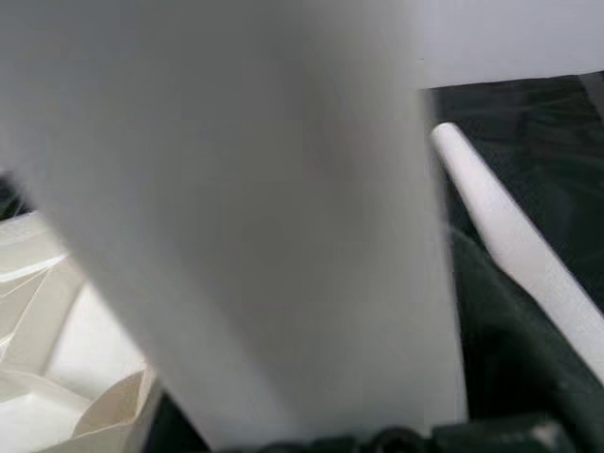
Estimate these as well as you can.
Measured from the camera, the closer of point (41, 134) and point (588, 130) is point (41, 134).
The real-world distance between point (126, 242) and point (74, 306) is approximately 29.5 cm.
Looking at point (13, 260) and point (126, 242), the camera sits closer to point (126, 242).
